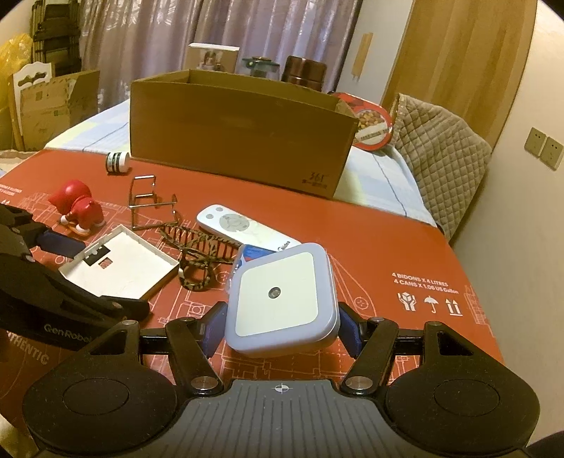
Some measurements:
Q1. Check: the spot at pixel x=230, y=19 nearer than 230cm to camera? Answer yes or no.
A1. yes

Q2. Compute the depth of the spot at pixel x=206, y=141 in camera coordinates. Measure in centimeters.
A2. About 34cm.

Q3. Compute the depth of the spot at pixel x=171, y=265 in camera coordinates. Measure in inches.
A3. Approximately 9in.

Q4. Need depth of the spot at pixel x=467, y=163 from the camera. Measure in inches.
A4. I'd estimate 27in.

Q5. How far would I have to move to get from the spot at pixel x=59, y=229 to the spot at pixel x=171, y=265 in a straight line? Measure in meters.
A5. 0.15m

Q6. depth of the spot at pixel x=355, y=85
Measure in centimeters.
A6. That's 94cm.

